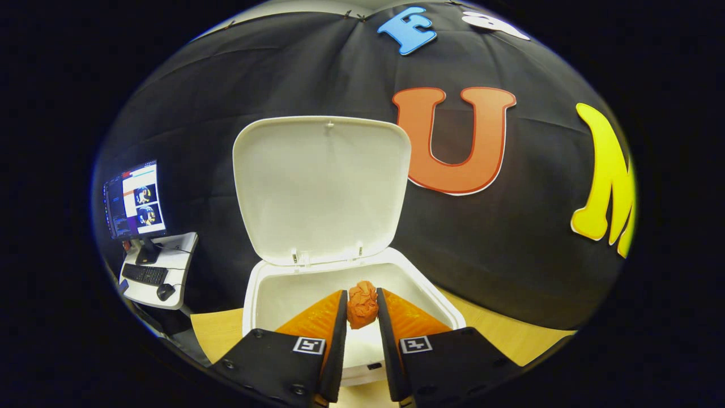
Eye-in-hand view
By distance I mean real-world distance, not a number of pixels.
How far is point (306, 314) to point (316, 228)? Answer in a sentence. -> Between point (306, 314) and point (316, 228), the distance is 12.7cm.
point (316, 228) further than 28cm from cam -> nope
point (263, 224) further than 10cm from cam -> yep
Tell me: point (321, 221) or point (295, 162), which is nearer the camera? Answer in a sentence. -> From the camera's viewpoint, the closer of point (321, 221) and point (295, 162) is point (295, 162).
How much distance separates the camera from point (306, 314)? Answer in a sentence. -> From the lens, point (306, 314) is about 10.0cm away.
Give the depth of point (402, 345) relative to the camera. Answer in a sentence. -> The range from the camera to point (402, 345) is 6.2cm.
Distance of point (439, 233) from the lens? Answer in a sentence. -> Looking through the camera, point (439, 233) is about 40.2cm away.
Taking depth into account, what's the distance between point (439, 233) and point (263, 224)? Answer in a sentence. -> In the real scene, point (439, 233) and point (263, 224) are separated by 37.0cm, point to point.
